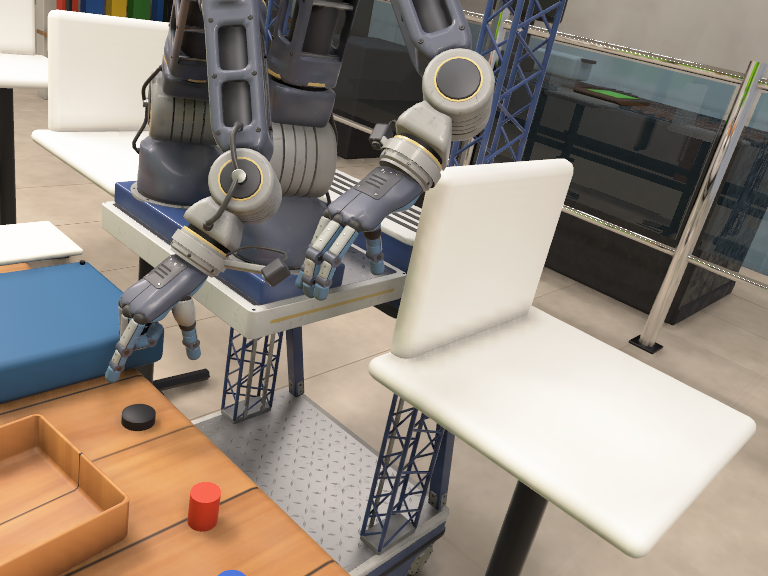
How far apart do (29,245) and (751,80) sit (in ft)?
8.532

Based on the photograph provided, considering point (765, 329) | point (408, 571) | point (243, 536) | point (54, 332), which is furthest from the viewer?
point (765, 329)

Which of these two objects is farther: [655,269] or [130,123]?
[655,269]

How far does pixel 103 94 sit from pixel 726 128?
2.268 metres

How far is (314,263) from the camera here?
2.102 feet

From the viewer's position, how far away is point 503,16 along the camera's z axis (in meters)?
3.253

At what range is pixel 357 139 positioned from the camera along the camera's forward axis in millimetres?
5090

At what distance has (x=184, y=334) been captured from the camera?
0.751 metres

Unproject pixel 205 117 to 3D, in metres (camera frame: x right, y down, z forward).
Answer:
(-0.288, -0.275, 1.095)

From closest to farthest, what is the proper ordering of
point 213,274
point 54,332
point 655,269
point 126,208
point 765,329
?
1. point 213,274
2. point 54,332
3. point 126,208
4. point 655,269
5. point 765,329

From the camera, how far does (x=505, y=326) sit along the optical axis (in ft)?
3.834

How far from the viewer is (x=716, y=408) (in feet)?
3.438

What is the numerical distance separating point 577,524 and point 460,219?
1285 millimetres

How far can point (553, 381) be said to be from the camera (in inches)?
40.33

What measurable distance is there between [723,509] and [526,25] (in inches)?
66.49

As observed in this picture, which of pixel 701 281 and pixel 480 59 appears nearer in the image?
pixel 480 59

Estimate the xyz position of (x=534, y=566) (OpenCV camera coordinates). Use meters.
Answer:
(0.380, 0.702, 1.712)

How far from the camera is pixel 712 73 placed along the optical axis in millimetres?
2678

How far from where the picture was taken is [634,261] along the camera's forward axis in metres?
3.413

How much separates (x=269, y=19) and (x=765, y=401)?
2529mm

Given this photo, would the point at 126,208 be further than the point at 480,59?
Yes

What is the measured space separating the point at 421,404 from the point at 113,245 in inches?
93.83

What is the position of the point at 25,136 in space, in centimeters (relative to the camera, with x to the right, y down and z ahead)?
(-216.0, -91.3, 409.0)
